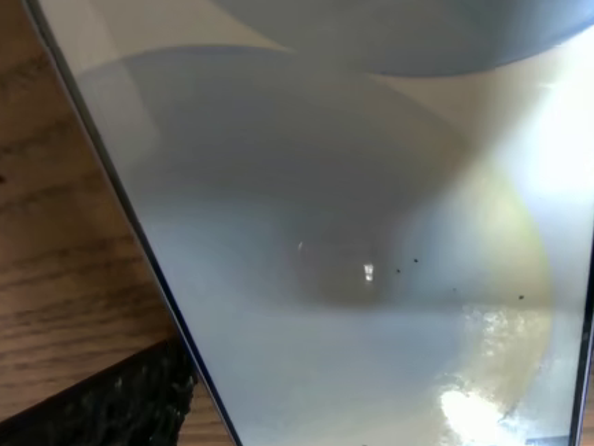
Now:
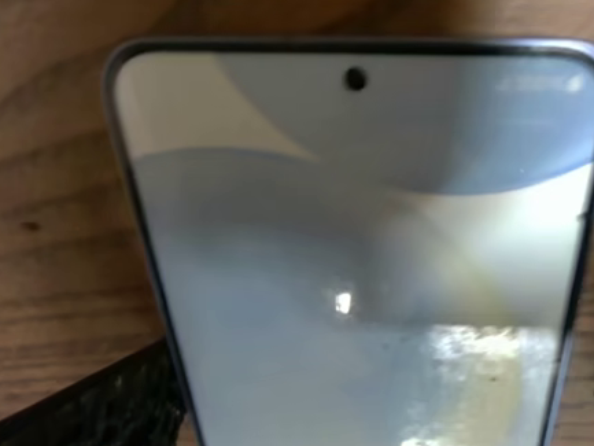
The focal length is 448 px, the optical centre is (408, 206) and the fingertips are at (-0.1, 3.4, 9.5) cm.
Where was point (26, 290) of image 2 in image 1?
[9, 252]
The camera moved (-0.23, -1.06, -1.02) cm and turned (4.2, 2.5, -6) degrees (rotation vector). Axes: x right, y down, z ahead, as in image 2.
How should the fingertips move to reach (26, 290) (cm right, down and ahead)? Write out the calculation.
Same point in image 1: (9, 252)
Lens distortion: small
With the camera's turn undone = (9, 252) rotated by (-4.2, -2.5, 6) degrees = (-35, 243)
Shift in x = -35 - 26 = -61 px
Pixels from centre = -35 - 408 = -443 px
Depth = (focal length * move right - pixels from centre * move ahead) / shift = (448 * (-0.23) - (-443) * (-1.02)) / (-61) = (-103.04 - 451.86) / (-61) = -554.9 / (-61) = 9.1 cm
Right of the camera = (x - centre x) * depth / focal length = (26 - 408) * 9.1 / 448 = -7.8 cm
Down from the camera = (y - centre y) * depth / focal length = (290 - 206) * 9.1 / 448 = 1.7 cm
Offset = (right, down, depth) - fingertips = (-7.8, 1.7, 9.1) - (-0.1, 3.4, 9.5) = (-7.7, -1.7, -0.4) cm
If I closed now, would that point be between the fingertips? no
